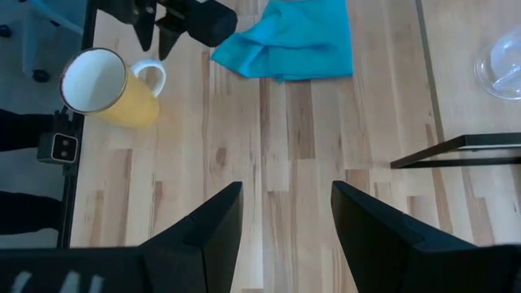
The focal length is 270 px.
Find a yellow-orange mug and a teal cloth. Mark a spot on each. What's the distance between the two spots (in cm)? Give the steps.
Yellow-orange mug: pixel (103, 90), depth ≈ 38.1 cm
Teal cloth: pixel (294, 48), depth ≈ 44.6 cm
Difference across the image ≈ 29.7 cm
Depth difference = 44.6 − 38.1 = 6.5 cm
Straight-line distance = √(difference across the image² + depth difference²) = √(29.7² + 6.5²) = 30.4 cm
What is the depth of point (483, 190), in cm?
39.7
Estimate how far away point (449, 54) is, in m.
0.291
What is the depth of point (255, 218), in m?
0.416
